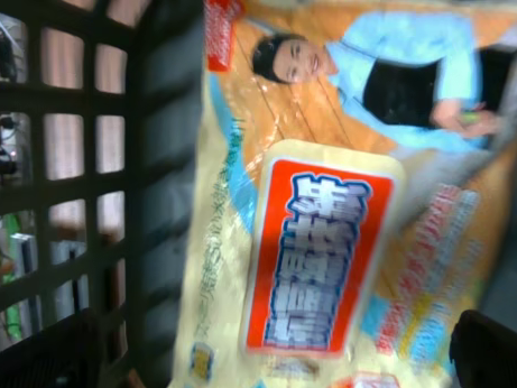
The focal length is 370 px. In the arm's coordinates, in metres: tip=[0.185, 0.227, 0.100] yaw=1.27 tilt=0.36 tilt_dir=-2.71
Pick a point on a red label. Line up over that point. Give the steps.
Red label: pixel (319, 237)
Going straight down, the gripper lands at: (303, 266)
Error right in the image ≈ 0.007 m
Error up in the image ≈ 0.013 m
Image right, in the arm's axes = (cos(yaw), sin(yaw)) = (cos(1.27), sin(1.27)) = (0.296, 0.955)
Image up, in the arm's axes = (-sin(yaw), cos(yaw)) = (-0.955, 0.296)
Move = error right · image right + error up · image up = 0.007 · (0.296, 0.955) + 0.013 · (-0.955, 0.296) = (-0.010, 0.011) m
New position = tip + move = (0.185, 0.227) + (-0.010, 0.011) = (0.175, 0.238) m
Distance to move = √((-0.010)² + 0.011²) = 0.015 m
Lined up before moving (within 0.02 m)? 0.015 < 0.02, so yes
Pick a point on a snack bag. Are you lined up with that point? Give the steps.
Snack bag: pixel (408, 83)
Going straight down, the gripper lands at: (303, 266)
Error right in the image ≈ 0.034 m
Error up in the image ≈ 0.067 m
Image right, in the arm's axes = (cos(yaw), sin(yaw)) = (cos(1.27), sin(1.27)) = (0.296, 0.955)
Image up, in the arm's axes = (-sin(yaw), cos(yaw)) = (-0.955, 0.296)
Move = error right · image right + error up · image up = 0.034 · (0.296, 0.955) + 0.067 · (-0.955, 0.296) = (-0.054, 0.052) m
New position = tip + move = (0.185, 0.227) + (-0.054, 0.052) = (0.131, 0.279) m
Distance to move = √((-0.054)² + 0.052²) = 0.075 m
Lined up (within 0.02 m)? 0.075 ≥ 0.02, so no
